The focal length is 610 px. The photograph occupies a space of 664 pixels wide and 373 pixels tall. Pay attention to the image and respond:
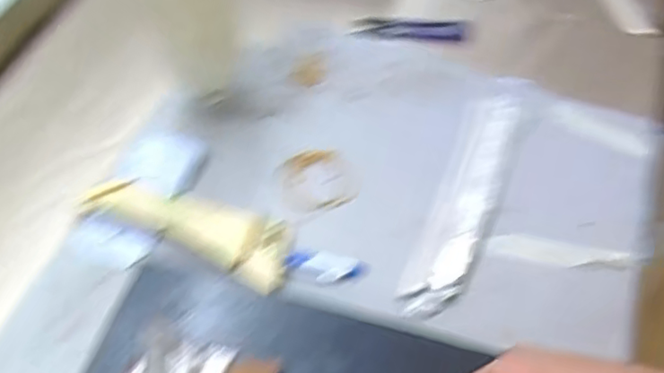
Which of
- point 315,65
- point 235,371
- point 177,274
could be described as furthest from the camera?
point 315,65

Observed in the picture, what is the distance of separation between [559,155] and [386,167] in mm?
137

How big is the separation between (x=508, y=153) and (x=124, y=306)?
303mm

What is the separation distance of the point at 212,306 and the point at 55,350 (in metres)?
0.109

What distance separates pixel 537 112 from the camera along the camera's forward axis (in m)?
0.502

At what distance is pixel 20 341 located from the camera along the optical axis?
0.400 meters

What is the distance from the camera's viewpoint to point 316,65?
529 mm

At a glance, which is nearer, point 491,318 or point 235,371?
point 235,371

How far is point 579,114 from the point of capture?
50.2 centimetres

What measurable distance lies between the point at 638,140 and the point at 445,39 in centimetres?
18.2

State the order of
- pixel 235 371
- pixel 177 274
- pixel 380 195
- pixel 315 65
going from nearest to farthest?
pixel 235 371
pixel 177 274
pixel 380 195
pixel 315 65

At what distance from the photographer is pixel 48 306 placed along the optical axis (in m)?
0.411

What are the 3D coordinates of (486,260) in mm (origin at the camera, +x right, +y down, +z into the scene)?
(108, 52, 429)

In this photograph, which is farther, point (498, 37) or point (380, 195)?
point (498, 37)

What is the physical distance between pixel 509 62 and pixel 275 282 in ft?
0.990

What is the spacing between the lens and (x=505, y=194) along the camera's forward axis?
459 mm

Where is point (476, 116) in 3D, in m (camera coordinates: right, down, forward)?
(0.119, -0.058, 0.505)

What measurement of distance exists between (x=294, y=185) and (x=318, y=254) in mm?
63

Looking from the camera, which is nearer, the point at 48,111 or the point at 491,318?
the point at 491,318

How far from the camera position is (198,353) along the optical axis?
370 millimetres

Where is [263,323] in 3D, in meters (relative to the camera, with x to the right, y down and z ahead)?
(-0.043, 0.086, 0.385)

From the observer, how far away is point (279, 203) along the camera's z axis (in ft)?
1.496

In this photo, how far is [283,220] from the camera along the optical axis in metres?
0.449
